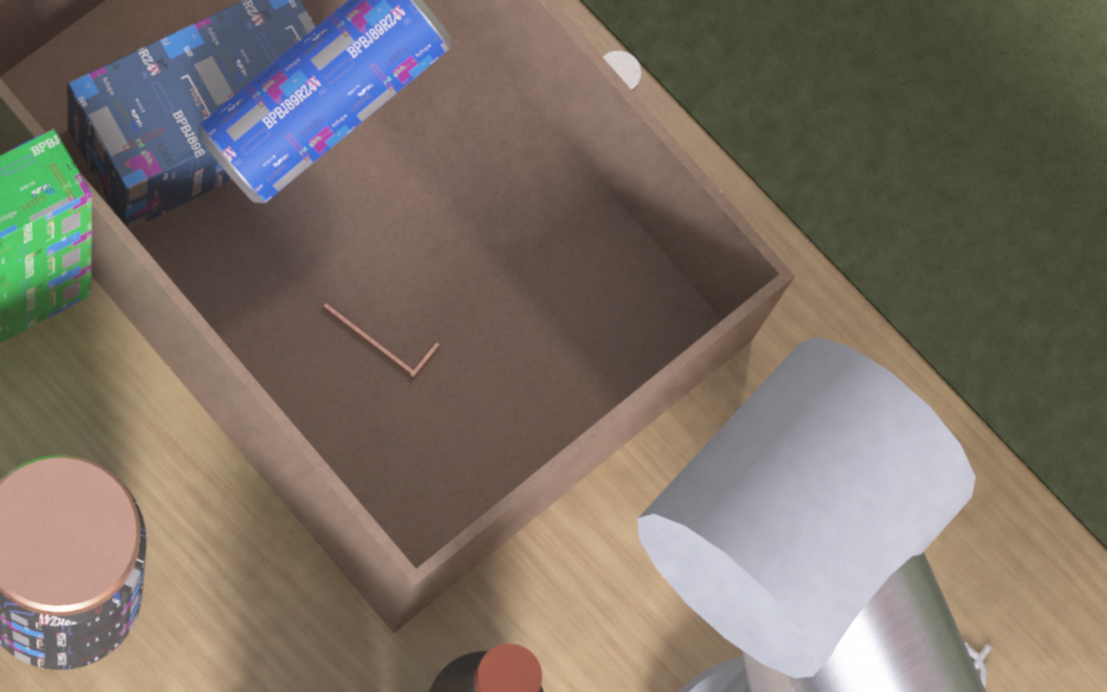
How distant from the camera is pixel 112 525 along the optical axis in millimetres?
1657

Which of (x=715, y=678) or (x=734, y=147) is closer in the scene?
(x=715, y=678)

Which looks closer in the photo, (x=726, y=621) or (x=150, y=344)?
(x=726, y=621)

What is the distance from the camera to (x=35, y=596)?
1.642 m

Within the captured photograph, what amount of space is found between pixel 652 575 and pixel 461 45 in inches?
12.52

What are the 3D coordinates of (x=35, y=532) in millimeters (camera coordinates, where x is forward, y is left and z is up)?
(1651, 252, -91)

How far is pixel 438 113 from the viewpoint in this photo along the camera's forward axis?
74.31 inches

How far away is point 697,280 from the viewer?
186.7 centimetres

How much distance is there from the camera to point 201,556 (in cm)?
180.2

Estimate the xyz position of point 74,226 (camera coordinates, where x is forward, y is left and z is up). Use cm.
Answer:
(170.3, 24.0, 6.0)

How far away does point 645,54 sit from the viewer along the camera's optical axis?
265.0 cm

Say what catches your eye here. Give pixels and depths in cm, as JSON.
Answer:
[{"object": "hex key", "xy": [382, 349], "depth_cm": 184.1}, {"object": "jar", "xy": [68, 562], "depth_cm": 164.9}]

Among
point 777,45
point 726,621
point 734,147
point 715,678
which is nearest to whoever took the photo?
point 726,621

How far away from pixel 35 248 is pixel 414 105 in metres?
0.274

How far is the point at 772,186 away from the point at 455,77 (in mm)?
772

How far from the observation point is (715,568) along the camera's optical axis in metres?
1.392

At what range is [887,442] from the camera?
4.559 feet

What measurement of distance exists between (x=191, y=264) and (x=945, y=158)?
70.3 cm
